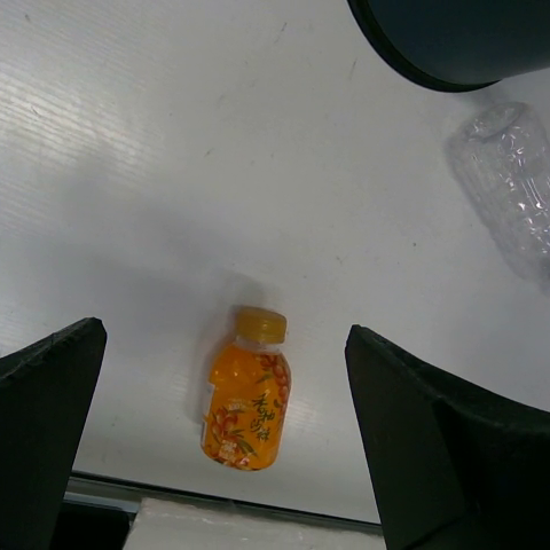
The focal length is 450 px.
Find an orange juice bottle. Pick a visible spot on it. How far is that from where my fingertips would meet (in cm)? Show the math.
Where the fingertips would meet: at (223, 329), depth ≈ 14.9 cm
Orange juice bottle: at (250, 372), depth ≈ 33.0 cm
Forward = object depth − fingertip depth = 33.0 − 14.9 = 18.1 cm
Right of the fingertips ≈ 1.2 cm
Down from the fingertips ≈ 5.2 cm
Total distance = √(forward² + right² + down²) = √(18.1² + 1.2² + 5.2²) = 18.9 cm
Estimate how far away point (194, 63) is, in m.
0.311
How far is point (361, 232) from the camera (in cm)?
38.4
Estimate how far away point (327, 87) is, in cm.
34.4
